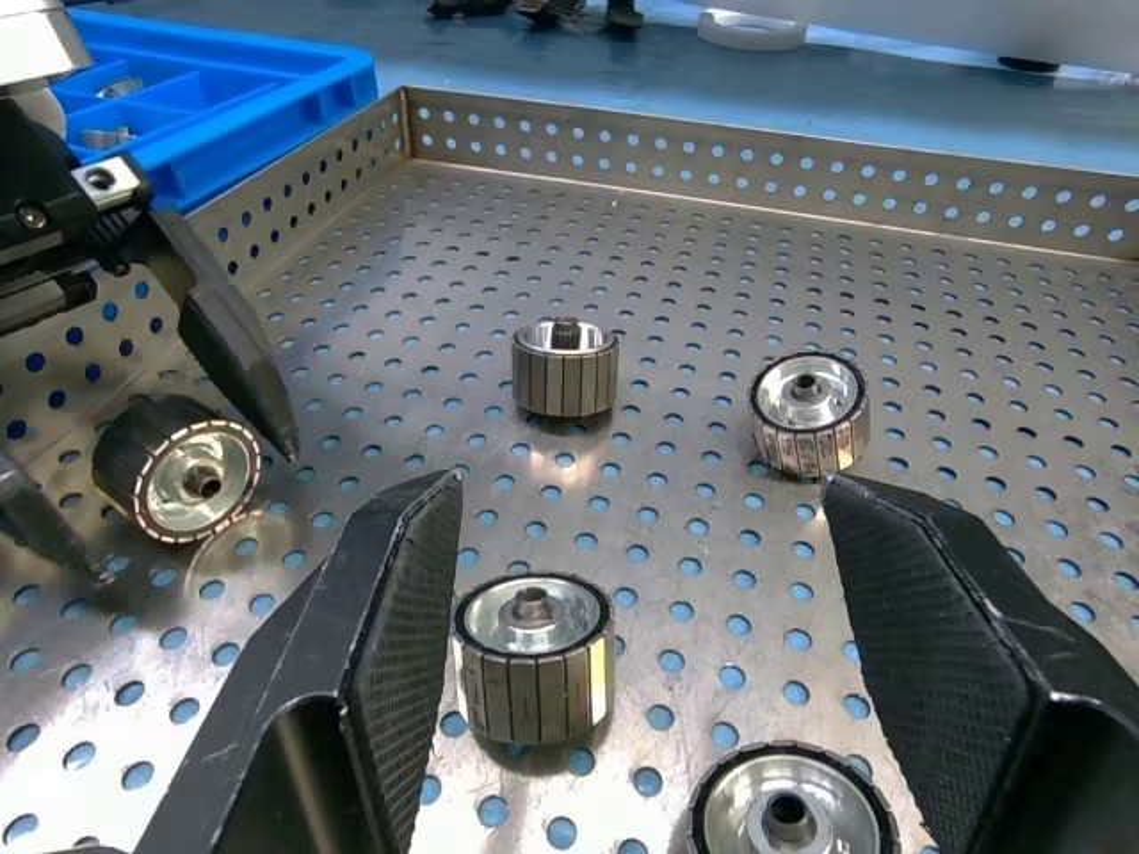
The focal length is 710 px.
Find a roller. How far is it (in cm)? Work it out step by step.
Location: (531, 655)
Edge pixels: (528, 575), (544, 745)
Size in the image = √((544 - 528)² + (745 - 575)²) = 171 px
True size ≈ 4.0 cm
Depth = focal length · true size / size in the image = 710 · 4.0 / 171 = 16.6 cm
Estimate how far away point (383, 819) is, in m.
0.07
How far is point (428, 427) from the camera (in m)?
0.25
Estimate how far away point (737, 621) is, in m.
0.19
